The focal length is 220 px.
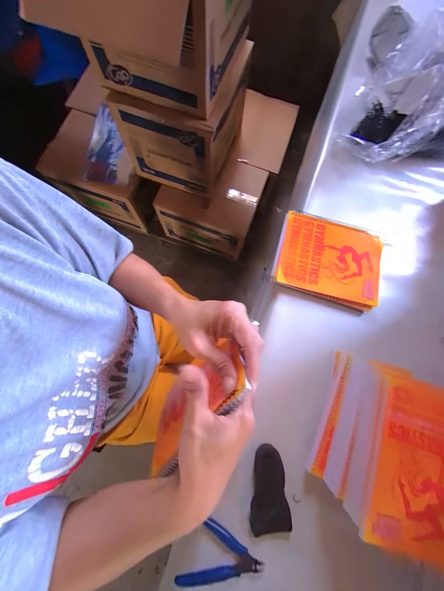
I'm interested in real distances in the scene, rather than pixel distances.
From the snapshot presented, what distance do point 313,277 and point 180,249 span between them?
35.83 inches

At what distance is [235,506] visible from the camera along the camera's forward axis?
0.33 meters

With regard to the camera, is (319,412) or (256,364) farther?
(319,412)

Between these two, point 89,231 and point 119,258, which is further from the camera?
point 119,258

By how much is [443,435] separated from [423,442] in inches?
1.28

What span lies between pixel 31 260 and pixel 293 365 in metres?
0.40

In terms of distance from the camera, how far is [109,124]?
92.2 centimetres

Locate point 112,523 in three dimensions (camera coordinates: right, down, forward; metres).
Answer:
(-0.106, 0.219, 0.208)

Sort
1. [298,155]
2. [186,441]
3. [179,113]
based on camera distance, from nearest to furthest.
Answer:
[186,441], [179,113], [298,155]

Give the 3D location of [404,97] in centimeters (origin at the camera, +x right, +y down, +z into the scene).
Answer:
(35.1, -38.3, 41.7)

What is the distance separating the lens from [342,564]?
32.9cm

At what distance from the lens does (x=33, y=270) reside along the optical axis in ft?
0.61

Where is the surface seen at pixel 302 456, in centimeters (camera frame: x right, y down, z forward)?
(12.7, 25.3, 34.1)

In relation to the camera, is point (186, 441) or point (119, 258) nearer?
point (186, 441)

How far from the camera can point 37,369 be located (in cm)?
19.0

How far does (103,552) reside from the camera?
0.20 m

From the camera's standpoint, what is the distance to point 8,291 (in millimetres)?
168

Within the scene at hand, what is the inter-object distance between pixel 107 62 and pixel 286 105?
79.3 cm

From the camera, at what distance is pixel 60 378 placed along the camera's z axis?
0.639ft

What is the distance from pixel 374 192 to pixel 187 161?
572 millimetres

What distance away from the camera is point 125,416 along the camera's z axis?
45.5 centimetres

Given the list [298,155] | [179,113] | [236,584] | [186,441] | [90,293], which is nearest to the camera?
[186,441]

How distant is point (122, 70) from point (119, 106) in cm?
8.4
